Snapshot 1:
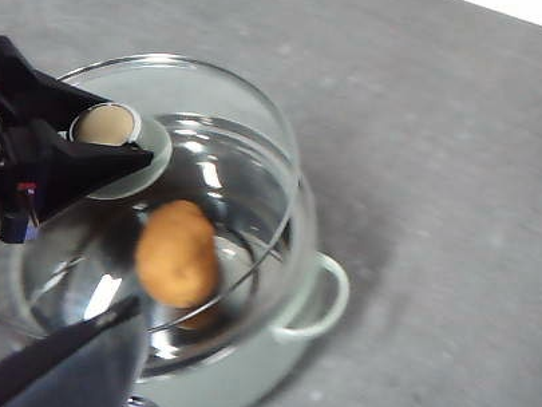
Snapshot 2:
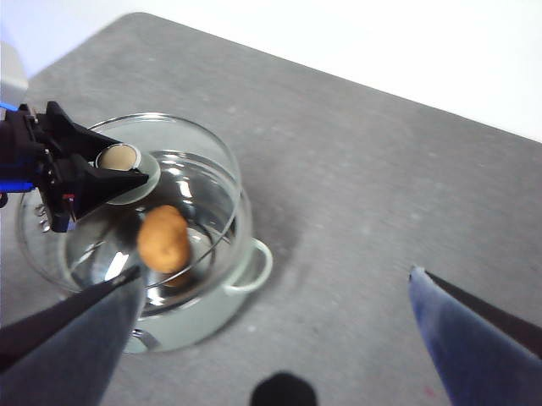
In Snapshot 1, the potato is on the left.
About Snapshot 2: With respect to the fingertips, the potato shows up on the left side of the frame.
